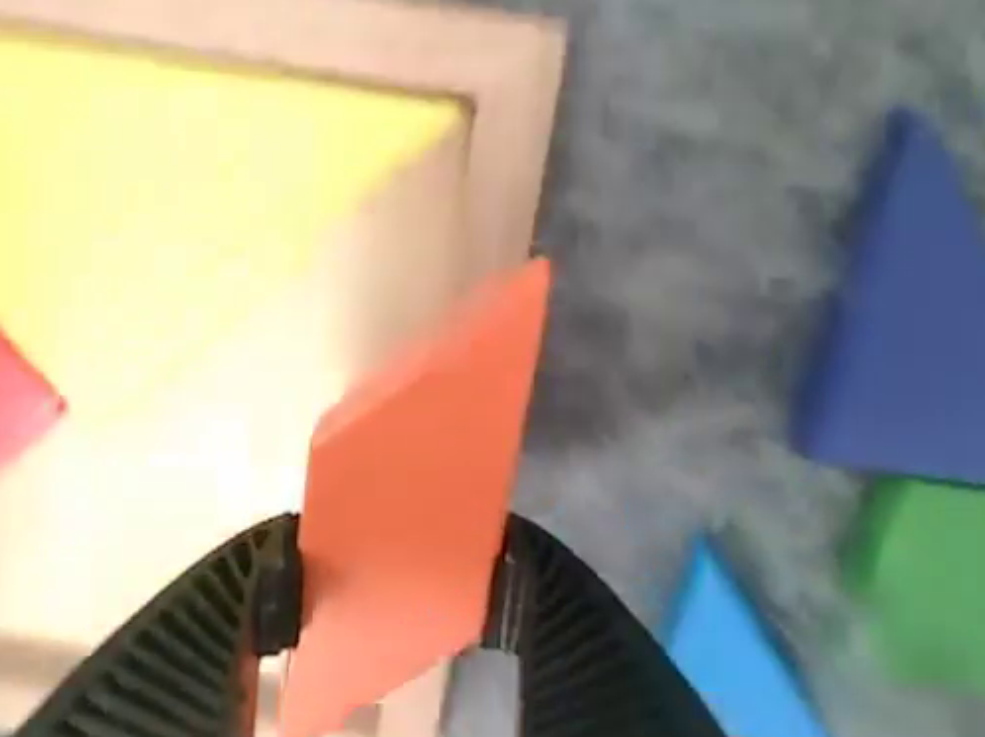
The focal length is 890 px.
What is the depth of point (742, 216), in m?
0.127
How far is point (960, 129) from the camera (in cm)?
12.2
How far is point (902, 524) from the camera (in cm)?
13.3
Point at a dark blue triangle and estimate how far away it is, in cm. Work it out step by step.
Location: (924, 378)
Edge pixels: (914, 474), (953, 162)
Span in the image = sqrt((953 - 914)**2 + (474 - 162)**2) = 314 px
Actual span ~ 4.4 cm
Depth = focal length * actual span / span in the image = 890 * 4.4 / 314 = 12.5 cm
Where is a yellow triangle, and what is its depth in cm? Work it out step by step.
Location: (119, 196)
Edge pixels: (66, 396), (118, 49)
Span in the image = sqrt((118 - 66)**2 + (396 - 49)**2) = 351 px
Actual span ~ 5.2 cm
Depth = focal length * actual span / span in the image = 890 * 5.2 / 351 = 13.2 cm
